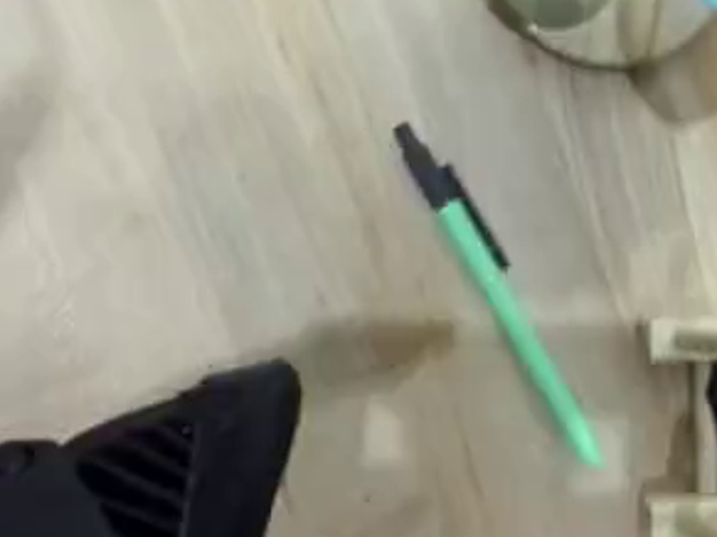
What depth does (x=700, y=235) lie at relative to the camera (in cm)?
33.4

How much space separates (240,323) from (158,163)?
6.3cm

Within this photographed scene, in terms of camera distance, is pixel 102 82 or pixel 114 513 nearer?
pixel 114 513

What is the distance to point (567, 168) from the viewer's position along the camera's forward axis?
1.100 ft

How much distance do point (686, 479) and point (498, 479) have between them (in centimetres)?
7.3

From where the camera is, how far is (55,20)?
338 mm

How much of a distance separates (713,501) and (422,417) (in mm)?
111

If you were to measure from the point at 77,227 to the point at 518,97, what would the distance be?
0.16 meters

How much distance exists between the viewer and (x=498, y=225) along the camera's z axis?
1.095 feet

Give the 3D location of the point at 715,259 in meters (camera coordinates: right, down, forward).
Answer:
(0.137, -0.004, 0.333)

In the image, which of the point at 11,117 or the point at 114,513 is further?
the point at 11,117

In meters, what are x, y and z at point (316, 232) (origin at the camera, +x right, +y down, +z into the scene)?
(-0.014, -0.013, 0.334)

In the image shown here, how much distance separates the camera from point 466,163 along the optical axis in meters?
0.34

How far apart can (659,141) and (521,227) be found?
2.51 inches

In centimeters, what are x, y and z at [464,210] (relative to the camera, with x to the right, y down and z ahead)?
(3.9, -2.1, 32.6)

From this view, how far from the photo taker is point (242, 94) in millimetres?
337

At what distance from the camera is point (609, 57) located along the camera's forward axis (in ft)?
1.08

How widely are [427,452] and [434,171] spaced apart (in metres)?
0.10

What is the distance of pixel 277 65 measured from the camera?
337mm

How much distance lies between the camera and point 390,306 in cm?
33.2
